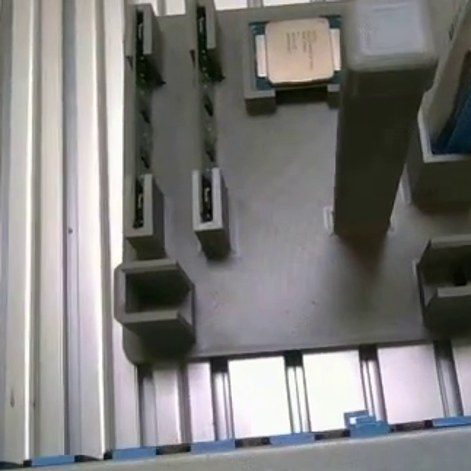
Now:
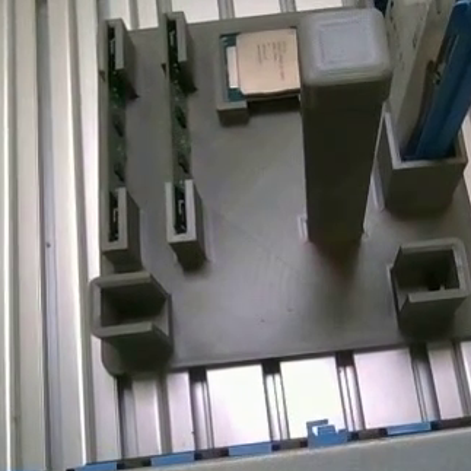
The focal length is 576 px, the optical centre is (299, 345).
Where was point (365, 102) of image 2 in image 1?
[407, 91]
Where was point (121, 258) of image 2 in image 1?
[146, 245]
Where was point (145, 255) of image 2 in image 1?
[168, 243]
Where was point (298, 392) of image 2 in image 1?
[320, 386]
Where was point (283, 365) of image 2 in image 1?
[306, 357]
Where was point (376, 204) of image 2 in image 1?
[404, 198]
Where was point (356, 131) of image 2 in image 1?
[395, 121]
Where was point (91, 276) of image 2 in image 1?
[114, 263]
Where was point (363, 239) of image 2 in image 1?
[389, 233]
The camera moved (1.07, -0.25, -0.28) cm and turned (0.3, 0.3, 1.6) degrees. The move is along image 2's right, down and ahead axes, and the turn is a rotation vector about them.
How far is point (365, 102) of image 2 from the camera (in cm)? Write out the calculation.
In image 1: (407, 91)
Lens distortion: small
With the camera's turn undone = (407, 91) rotated by (-0.3, -0.3, -1.6) degrees = (397, 92)
Disparity in x = 397 - 365 = 32 px
Pixels from centre = 397 - 299 = 98 px
Depth = (focal length * move right - pixels from centre * move ahead) / disparity = (576 * 1.07 - 98 * (-0.28)) / 32 = (616.32 - (-27.44)) / 32 = 643.76 / 32 = 20.1 cm
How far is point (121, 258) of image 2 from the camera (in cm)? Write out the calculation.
In image 1: (146, 245)
Lens distortion: small
With the camera's turn undone = (146, 245) rotated by (-0.3, -0.3, -1.6) degrees = (140, 252)
Disparity in x = 140 - 121 = 19 px
Pixels from centre = 140 - 299 = -159 px
Depth = (focal length * move right - pixels from centre * move ahead) / disparity = (576 * 1.07 - (-159) * (-0.28)) / 19 = (616.32 - 44.52) / 19 = 571.8 / 19 = 30.1 cm
